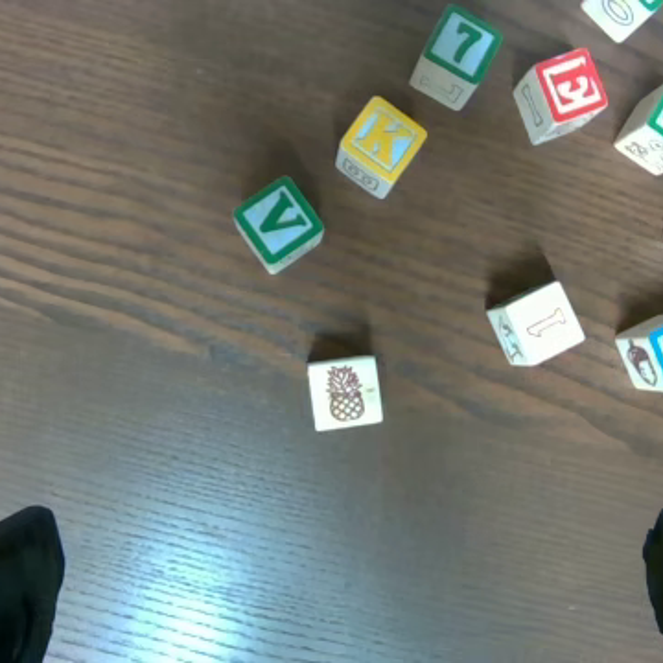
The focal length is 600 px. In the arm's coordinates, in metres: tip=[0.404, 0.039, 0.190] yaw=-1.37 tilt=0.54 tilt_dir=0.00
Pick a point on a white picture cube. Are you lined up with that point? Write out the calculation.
White picture cube: at (535, 321)
Where the gripper would land: (296, 429)
Gap right in the picture ≈ 0.106 m
Gap up in the picture ≈ 0.052 m
Picture right, in the arm's axes = (cos(yaw), sin(yaw)) = (cos(-1.37), sin(-1.37)) = (0.199, -0.980)
Picture up, in the arm's axes = (-sin(yaw), cos(yaw)) = (0.980, 0.199)
Move = gap right × picture right + gap up × picture up = 0.106 × (0.199, -0.980) + 0.052 × (0.980, 0.199) = (0.072, -0.094) m
Goal = tip + move = (0.404, 0.039) + (0.072, -0.094) = (0.476, -0.055) m
Distance to move = √(0.072² + (-0.094)²) = 0.118 m
Lined up (within 0.02 m)? 0.118 ≥ 0.02, so no
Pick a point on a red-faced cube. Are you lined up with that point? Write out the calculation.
Red-faced cube: at (558, 93)
Where the gripper would land: (296, 429)
Gap right in the picture ≈ 0.118 m
Gap up in the picture ≈ 0.159 m
Picture right, in the arm's axes = (cos(yaw), sin(yaw)) = (cos(-1.37), sin(-1.37)) = (0.199, -0.980)
Picture up, in the arm's axes = (-sin(yaw), cos(yaw)) = (0.980, 0.199)
Move = gap right × picture right + gap up × picture up = 0.118 × (0.199, -0.980) + 0.159 × (0.980, 0.199) = (0.179, -0.084) m
Goal = tip + move = (0.404, 0.039) + (0.179, -0.084) = (0.583, -0.045) m
Distance to move = √(0.179² + (-0.084)²) = 0.198 m
Lined up (within 0.02 m)? 0.198 ≥ 0.02, so no
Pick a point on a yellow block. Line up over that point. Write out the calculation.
Yellow block: at (383, 140)
Where the gripper would land: (296, 429)
Gap right in the picture ≈ 0.035 m
Gap up in the picture ≈ 0.132 m
Picture right, in the arm's axes = (cos(yaw), sin(yaw)) = (cos(-1.37), sin(-1.37)) = (0.199, -0.980)
Picture up, in the arm's axes = (-sin(yaw), cos(yaw)) = (0.980, 0.199)
Move = gap right × picture right + gap up × picture up = 0.035 × (0.199, -0.980) + 0.132 × (0.980, 0.199) = (0.136, -0.008) m
Goal = tip + move = (0.404, 0.039) + (0.136, -0.008) = (0.540, 0.031) m
Distance to move = √(0.136² + (-0.008)²) = 0.136 m
Already lined up (within 0.02 m)? 0.136 ≥ 0.02, so no
